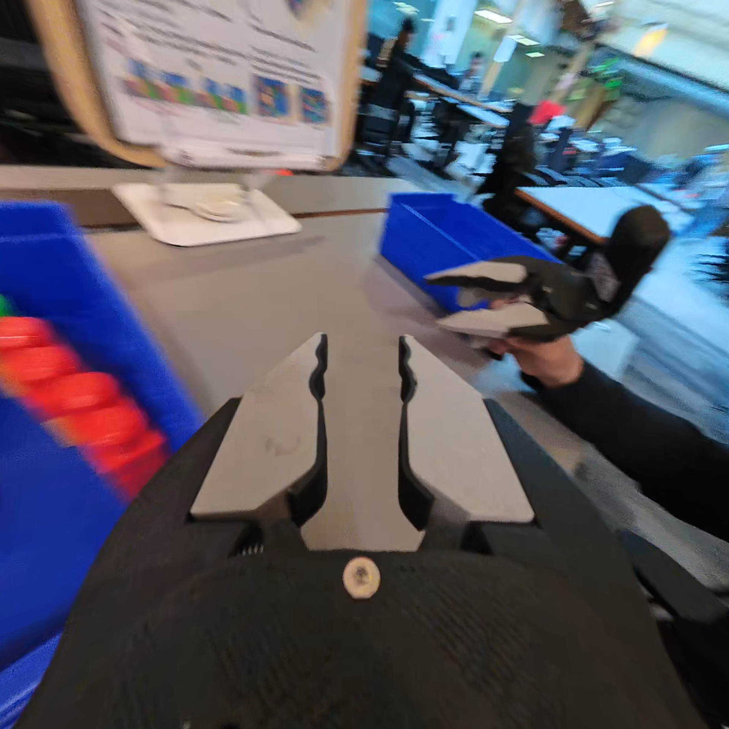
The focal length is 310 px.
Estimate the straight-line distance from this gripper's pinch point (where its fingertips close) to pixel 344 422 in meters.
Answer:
0.180

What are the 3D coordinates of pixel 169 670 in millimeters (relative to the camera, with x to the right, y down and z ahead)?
(-26, 41, 41)

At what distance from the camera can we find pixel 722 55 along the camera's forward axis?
14.606 ft

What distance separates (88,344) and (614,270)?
0.474m

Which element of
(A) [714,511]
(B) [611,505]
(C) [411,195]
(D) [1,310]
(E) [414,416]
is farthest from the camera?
(B) [611,505]

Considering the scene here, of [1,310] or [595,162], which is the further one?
[595,162]

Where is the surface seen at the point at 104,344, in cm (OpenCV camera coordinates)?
(-24.2, -1.8, 28.5)

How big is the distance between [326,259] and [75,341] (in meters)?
0.340

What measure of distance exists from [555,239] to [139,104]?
3485 millimetres

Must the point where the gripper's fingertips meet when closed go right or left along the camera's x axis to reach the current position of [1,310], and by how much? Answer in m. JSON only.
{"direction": "left", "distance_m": 0.257}

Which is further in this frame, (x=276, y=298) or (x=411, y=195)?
(x=411, y=195)

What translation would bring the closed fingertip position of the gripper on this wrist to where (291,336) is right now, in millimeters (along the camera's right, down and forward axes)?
(-88, -19, 218)

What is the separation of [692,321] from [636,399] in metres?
4.487

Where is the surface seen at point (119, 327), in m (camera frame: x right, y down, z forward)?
(-0.186, -0.028, 0.232)

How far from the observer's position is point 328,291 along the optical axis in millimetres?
453

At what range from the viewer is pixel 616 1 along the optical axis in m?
4.891

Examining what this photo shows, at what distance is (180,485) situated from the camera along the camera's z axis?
2.69 inches

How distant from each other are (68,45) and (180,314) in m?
0.220

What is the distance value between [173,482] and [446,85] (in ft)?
16.308

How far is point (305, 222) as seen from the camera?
1.868ft

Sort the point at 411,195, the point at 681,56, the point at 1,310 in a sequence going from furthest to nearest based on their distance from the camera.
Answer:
the point at 681,56 > the point at 411,195 > the point at 1,310

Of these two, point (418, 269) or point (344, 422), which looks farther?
point (418, 269)

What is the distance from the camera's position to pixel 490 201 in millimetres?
2217

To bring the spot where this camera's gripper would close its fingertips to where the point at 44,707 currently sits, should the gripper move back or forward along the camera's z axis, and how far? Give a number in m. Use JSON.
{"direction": "back", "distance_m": 0.112}

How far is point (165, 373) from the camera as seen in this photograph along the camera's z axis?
0.177 metres

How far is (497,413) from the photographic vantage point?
0.088 meters

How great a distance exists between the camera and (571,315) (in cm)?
28.6
